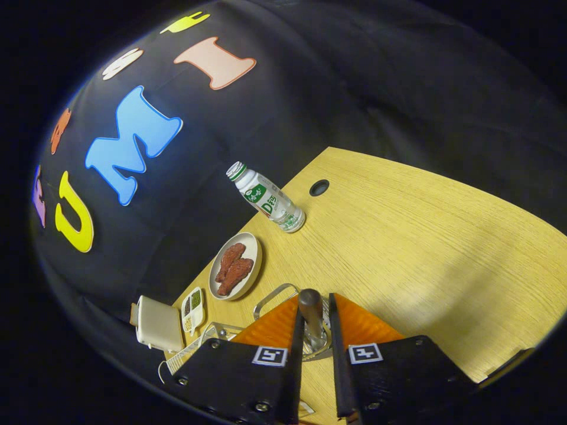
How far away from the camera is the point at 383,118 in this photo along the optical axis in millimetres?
539

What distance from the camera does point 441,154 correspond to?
438 millimetres

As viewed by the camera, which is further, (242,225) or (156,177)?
(242,225)

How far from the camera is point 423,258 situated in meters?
0.195

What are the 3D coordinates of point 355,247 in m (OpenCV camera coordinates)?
(0.110, 0.063, 0.281)

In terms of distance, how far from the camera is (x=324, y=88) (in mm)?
526

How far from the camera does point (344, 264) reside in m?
0.274

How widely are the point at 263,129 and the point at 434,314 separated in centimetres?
64.0

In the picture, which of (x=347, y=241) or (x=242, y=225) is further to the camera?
(x=242, y=225)

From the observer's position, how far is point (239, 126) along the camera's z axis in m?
0.527

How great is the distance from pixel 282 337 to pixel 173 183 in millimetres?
596

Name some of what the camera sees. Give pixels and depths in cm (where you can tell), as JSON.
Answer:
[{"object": "spoon", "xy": [312, 321]}, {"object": "wire basket", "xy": [270, 298]}, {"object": "bottle", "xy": [267, 198], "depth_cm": 35.8}, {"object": "counter", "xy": [436, 248], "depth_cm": 19.0}]

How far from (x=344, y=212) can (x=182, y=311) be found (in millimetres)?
630

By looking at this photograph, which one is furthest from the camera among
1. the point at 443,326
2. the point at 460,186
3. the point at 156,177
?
the point at 156,177

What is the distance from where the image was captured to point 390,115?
1.644 ft

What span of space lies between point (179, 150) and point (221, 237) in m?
0.360

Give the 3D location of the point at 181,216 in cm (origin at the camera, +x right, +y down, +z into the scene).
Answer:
(-34.3, 1.1, 57.9)

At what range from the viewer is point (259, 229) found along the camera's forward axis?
0.527m
